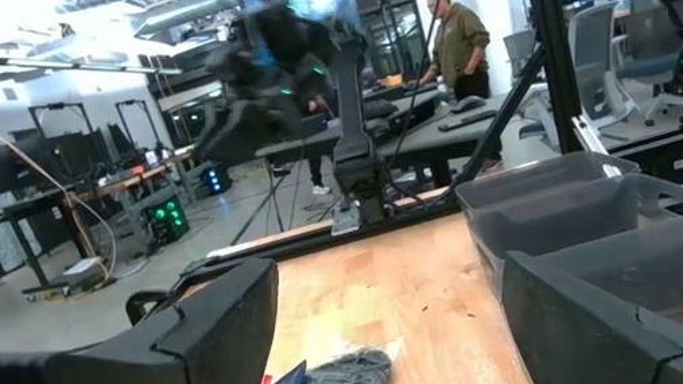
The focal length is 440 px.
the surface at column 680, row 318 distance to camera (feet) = 1.2
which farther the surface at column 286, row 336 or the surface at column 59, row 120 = surface at column 59, row 120
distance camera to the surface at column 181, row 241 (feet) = 15.1
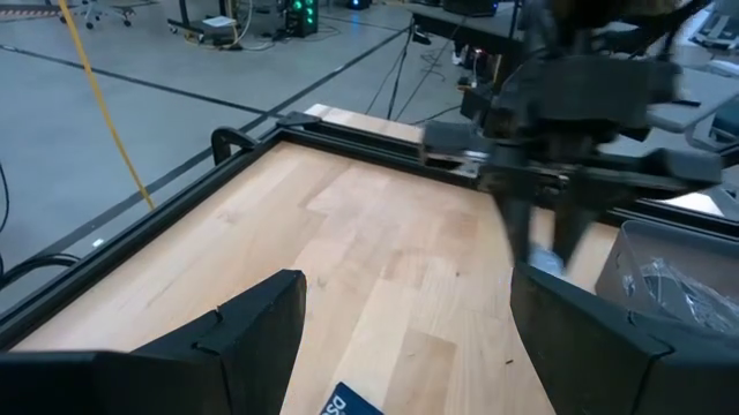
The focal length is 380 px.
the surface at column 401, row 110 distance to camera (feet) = 9.8
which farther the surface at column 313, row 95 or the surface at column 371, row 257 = surface at column 313, row 95
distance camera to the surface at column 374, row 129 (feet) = 2.3
